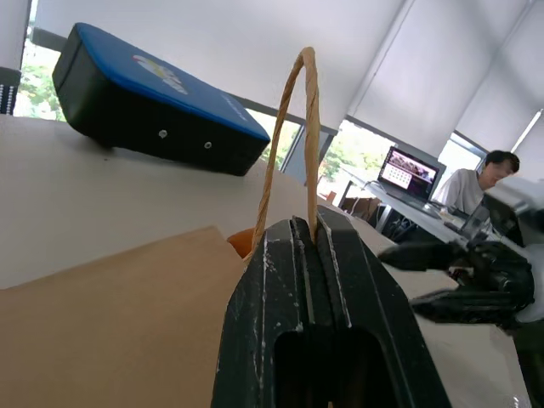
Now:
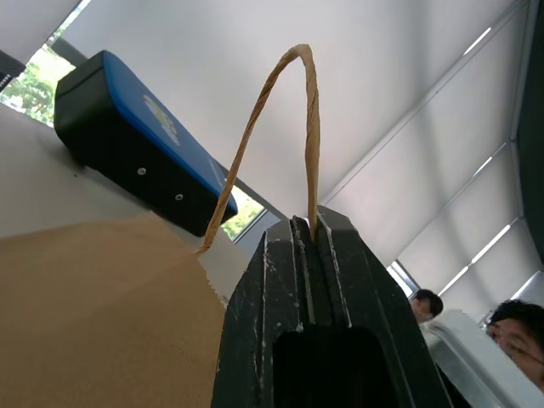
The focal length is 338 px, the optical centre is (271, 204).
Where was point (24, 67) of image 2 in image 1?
[18, 73]
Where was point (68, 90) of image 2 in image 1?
[63, 80]
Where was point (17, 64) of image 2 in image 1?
[9, 72]
